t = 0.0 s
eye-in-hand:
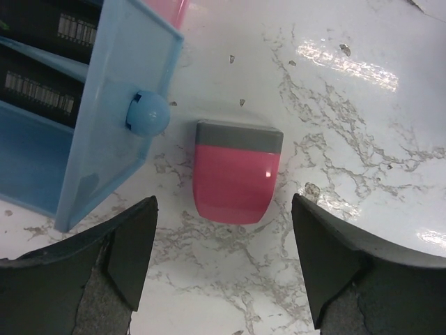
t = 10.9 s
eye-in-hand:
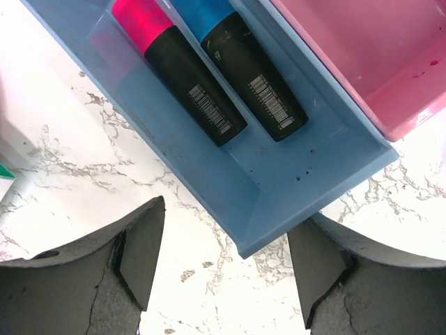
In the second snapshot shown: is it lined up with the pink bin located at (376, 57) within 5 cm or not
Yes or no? no
